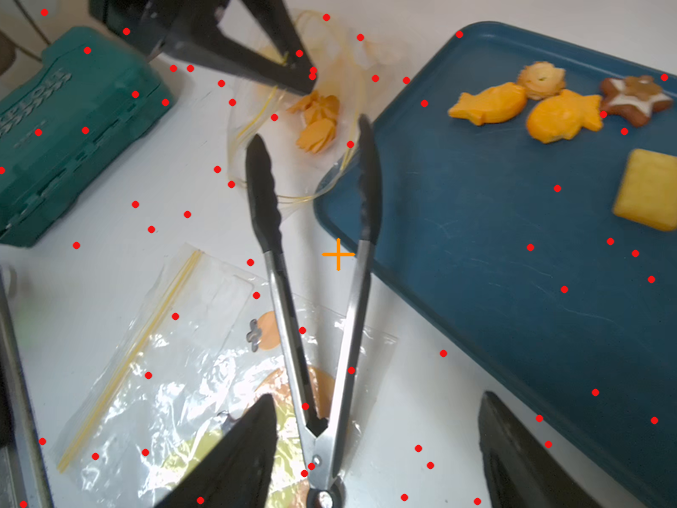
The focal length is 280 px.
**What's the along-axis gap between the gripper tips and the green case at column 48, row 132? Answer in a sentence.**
The forward offset of the green case at column 48, row 132 from the gripper's fingertips along the tool axis is 26.6cm.

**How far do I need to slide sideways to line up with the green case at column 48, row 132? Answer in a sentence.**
The left-right offset of the green case at column 48, row 132 with respect to the end effector is 35.7cm left.

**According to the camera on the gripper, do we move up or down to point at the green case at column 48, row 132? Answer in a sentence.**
In image space, the end effector points at the green case at column 48, row 132 after moving up.

